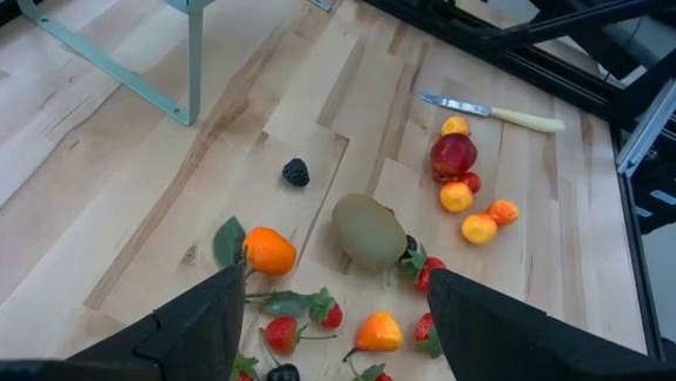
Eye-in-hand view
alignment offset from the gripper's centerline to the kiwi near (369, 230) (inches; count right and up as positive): (1.7, -2.6)
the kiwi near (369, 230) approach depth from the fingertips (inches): 7.8
